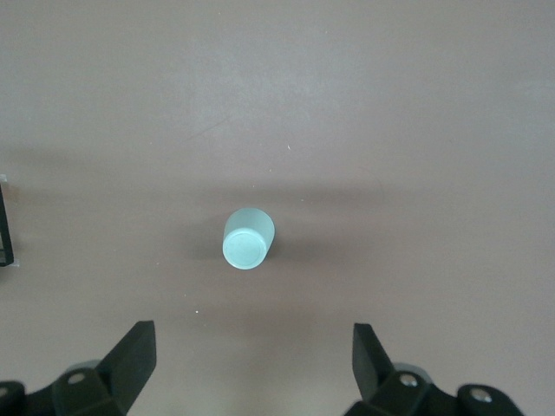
- From where this photo was taken, how far away is the spot at (329, 259)? [cm] Use a full sentence.
- In this image, the depth of the spot at (329, 259) is roughly 52.2 cm.
- What distance separates the spot at (260, 205) from the camera? [cm] Use a full sentence.
- The camera is separated from the spot at (260, 205) by 50.2 cm.
- The spot at (503, 31) is how far from the camera? [cm] Use a full sentence.
- Along the camera's viewing axis, the spot at (503, 31) is 44.9 cm out.
